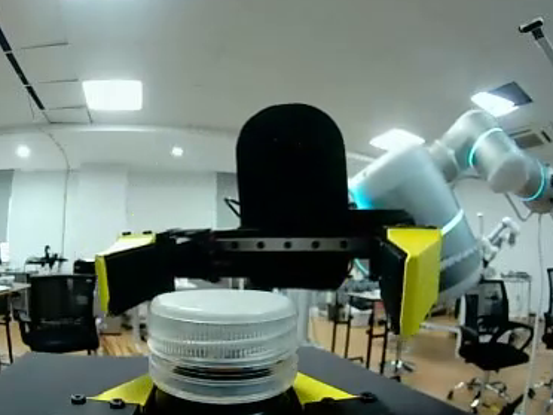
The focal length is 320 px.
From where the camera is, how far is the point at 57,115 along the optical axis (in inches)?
100.18

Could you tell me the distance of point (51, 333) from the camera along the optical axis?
1.419 m

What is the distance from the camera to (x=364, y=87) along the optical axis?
272.1 centimetres

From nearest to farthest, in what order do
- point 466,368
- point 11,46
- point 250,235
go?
point 250,235, point 11,46, point 466,368

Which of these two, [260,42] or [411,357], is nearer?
[260,42]

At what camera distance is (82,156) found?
355.7 centimetres

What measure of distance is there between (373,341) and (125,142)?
147.05 inches

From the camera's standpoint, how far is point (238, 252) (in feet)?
0.639

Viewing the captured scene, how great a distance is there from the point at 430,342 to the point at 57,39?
499.4cm

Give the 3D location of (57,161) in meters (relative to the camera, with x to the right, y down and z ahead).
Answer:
(-2.940, -0.740, 3.546)

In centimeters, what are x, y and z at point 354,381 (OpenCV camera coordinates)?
(15.3, 30.1, 49.3)

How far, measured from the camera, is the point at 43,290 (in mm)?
1395

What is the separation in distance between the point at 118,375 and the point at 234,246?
435 millimetres

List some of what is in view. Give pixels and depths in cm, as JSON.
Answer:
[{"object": "cap", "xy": [223, 338], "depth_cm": 6.2}]

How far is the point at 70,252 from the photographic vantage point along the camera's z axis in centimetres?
361.4

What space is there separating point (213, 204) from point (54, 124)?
248.7cm

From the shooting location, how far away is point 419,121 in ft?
10.937

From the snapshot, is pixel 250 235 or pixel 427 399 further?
pixel 427 399
